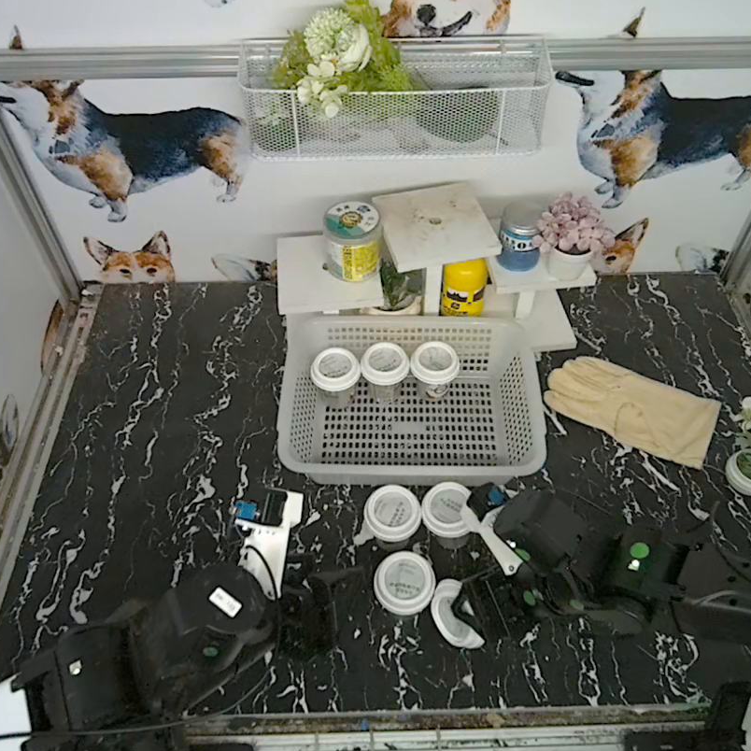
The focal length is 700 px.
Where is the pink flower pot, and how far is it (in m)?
(569, 231), 0.943 m
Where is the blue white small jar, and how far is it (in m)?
(518, 250), 0.998 m
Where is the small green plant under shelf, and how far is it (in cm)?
(401, 289), 111.9 cm
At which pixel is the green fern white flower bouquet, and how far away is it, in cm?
(339, 53), 80.2 cm
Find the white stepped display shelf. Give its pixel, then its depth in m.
(423, 231), 0.987 m
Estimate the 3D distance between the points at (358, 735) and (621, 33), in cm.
95.0
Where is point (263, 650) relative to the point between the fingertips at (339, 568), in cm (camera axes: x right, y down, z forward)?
-5.7, 3.2, -11.2
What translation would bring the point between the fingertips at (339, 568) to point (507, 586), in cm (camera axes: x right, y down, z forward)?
17.1, 2.4, 1.7
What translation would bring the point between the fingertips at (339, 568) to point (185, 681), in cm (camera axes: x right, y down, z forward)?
-10.4, 2.4, -18.2
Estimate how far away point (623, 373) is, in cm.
110.1
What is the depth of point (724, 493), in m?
0.977
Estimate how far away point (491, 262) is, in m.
1.048
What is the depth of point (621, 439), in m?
1.026
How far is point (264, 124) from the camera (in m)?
0.891
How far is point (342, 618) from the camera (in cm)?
63.0
